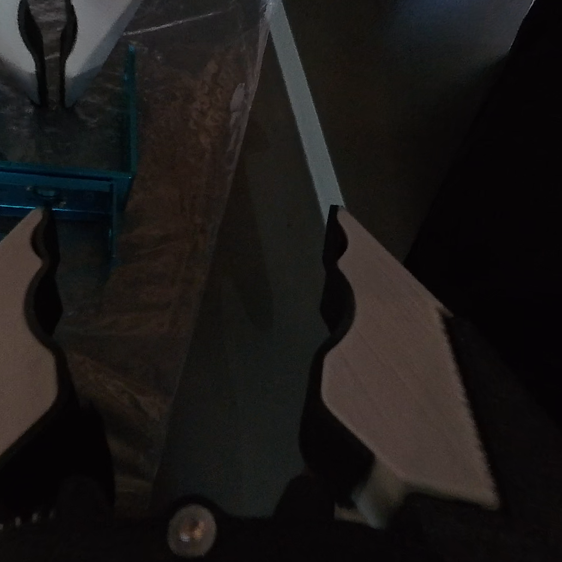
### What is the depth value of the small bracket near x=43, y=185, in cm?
12.3 cm

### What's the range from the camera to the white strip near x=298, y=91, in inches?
8.4 in

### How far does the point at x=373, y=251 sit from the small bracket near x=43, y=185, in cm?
9.8 cm

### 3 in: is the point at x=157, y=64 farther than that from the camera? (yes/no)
Yes

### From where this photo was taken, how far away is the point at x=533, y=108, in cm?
20.0 cm

